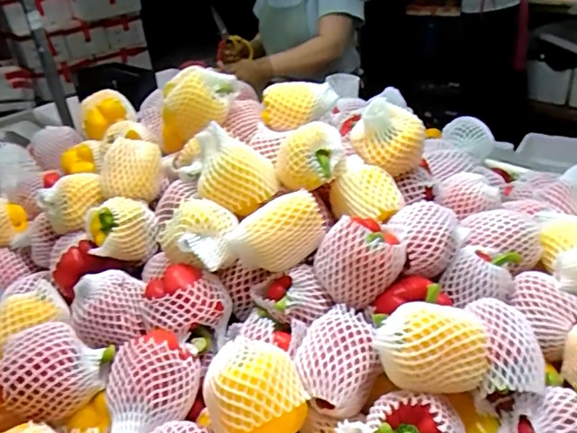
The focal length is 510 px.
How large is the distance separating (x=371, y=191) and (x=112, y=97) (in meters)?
0.55

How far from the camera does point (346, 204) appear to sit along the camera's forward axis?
0.68 metres

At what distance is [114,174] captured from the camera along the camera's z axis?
776mm

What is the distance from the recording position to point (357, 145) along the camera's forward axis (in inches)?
28.56

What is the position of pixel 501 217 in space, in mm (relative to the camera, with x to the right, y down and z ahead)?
(291, 1, 695)

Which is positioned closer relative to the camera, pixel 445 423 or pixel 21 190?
pixel 445 423

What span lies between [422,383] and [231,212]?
34.0 centimetres

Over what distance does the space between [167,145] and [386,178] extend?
404 mm

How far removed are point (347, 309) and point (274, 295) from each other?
101 millimetres

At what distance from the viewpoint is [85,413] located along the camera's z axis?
0.61 m

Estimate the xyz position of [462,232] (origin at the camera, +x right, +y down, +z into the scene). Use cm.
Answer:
(23.6, 2.1, 68.7)

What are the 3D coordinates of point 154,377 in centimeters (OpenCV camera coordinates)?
(-14.8, 17.8, 56.1)

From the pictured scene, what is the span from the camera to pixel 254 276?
67.5 cm

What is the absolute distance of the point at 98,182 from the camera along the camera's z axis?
77.9 cm

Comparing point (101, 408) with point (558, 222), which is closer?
point (101, 408)

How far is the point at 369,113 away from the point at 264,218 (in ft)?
0.73

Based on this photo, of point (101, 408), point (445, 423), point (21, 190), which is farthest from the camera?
point (21, 190)

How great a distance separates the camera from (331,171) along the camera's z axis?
67.3 centimetres

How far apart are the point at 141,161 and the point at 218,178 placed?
0.535 ft

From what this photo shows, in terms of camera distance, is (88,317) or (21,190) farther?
(21,190)

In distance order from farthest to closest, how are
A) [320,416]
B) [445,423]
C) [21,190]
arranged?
1. [21,190]
2. [320,416]
3. [445,423]

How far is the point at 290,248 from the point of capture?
628mm

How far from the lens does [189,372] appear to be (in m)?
0.59
